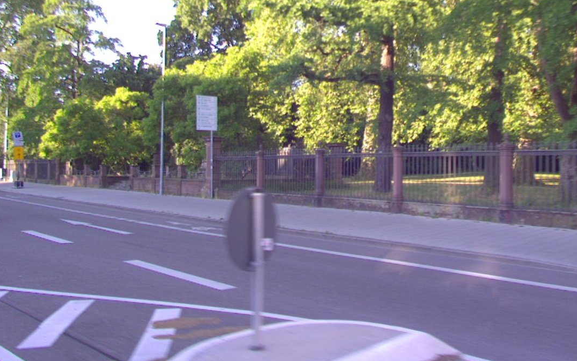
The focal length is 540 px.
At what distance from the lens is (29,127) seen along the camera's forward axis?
49.2 meters

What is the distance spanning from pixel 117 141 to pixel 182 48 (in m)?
17.6

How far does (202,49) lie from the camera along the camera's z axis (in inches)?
2019

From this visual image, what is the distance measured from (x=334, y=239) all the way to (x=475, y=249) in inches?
136

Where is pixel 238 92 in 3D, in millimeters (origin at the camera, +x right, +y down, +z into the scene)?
(-2322, -4034, 25589)

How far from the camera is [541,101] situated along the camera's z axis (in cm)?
3056

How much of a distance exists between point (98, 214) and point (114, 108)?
23.0 metres

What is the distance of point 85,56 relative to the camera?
49.5 meters

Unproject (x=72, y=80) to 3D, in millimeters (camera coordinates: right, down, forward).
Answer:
(-19674, -8968, 50801)

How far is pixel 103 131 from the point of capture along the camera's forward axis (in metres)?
40.7

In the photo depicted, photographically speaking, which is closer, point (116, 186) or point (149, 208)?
point (149, 208)

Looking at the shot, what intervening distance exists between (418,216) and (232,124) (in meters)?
12.7

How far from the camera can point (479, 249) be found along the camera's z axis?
33.2 feet

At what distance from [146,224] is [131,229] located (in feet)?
5.24

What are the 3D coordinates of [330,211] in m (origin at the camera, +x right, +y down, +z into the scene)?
(1.43, 1.00, 18.02)

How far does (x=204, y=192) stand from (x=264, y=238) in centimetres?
1295

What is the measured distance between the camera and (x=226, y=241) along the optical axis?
39.5 feet

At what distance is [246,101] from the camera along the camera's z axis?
2774cm

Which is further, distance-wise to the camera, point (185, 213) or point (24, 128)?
point (24, 128)

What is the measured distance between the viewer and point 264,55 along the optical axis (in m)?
26.3

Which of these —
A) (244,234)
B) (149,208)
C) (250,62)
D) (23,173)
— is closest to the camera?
(244,234)

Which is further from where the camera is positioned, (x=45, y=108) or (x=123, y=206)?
(x=45, y=108)

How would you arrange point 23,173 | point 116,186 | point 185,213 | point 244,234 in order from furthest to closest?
point 23,173, point 116,186, point 185,213, point 244,234
